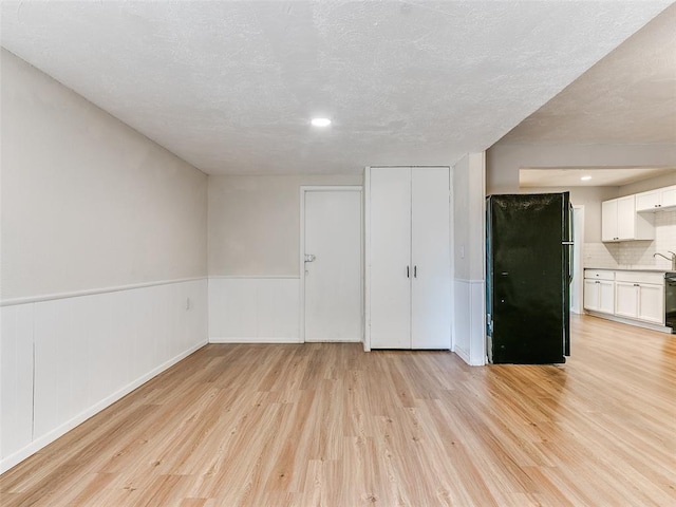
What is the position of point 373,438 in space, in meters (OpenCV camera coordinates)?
(0.21, 1.10, 2.18)

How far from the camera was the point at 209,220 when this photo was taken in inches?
189

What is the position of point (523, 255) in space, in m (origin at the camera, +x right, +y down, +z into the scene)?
(1.85, 0.02, 3.67)

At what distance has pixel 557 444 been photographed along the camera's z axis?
6.95 ft

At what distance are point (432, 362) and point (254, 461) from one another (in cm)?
233

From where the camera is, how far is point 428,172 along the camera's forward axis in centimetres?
430

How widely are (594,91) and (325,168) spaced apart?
2.66 meters

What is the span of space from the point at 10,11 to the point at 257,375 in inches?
114

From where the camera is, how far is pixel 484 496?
1.65 m

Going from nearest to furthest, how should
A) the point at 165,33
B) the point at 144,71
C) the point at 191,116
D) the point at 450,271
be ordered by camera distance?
the point at 165,33, the point at 144,71, the point at 191,116, the point at 450,271

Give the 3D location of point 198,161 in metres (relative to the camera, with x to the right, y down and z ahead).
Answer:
(-1.55, -1.02, 4.07)

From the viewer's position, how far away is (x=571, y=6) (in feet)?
5.03

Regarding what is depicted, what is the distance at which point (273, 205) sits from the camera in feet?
15.8

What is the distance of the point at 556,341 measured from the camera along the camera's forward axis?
3646 millimetres

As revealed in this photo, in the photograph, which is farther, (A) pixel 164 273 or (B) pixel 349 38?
(A) pixel 164 273

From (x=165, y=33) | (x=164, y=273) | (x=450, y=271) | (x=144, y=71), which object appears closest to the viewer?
(x=165, y=33)

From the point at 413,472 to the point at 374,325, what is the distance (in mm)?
2497

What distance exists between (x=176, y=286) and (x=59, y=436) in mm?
1799

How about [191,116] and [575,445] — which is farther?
[191,116]

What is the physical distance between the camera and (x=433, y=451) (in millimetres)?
2043

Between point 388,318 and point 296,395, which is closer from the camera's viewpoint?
point 296,395

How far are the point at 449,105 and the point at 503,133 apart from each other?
0.89m

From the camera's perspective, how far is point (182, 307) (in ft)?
13.0
